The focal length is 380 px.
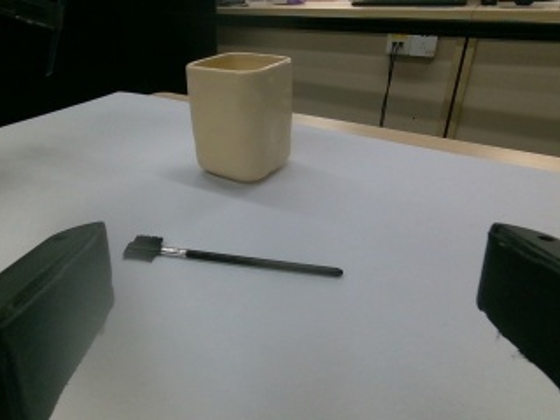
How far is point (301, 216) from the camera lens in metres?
0.335

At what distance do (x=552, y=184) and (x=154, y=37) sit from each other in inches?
51.32

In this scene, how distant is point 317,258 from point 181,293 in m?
0.102

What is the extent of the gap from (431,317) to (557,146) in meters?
1.443

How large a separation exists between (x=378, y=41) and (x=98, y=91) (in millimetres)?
1026

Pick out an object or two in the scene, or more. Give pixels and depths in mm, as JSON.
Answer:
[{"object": "cup", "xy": [240, 114], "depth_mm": 339}, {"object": "flat brush", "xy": [230, 258], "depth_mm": 280}]

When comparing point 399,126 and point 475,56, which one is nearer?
point 475,56

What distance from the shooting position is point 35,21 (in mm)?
370

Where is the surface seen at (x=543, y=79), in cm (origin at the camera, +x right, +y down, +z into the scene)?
(86.9, -43.2, 129.4)

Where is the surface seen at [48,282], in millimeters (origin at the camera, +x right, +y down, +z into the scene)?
(-40, 13, 63)

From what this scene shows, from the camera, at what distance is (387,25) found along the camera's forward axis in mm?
1077

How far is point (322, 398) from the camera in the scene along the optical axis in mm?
190

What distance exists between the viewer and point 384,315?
23.8 centimetres

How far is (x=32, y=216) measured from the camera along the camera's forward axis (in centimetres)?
33.2

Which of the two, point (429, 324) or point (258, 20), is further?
point (258, 20)

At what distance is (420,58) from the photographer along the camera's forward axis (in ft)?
4.653

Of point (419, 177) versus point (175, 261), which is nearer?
point (175, 261)

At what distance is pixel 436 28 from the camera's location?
102.9cm
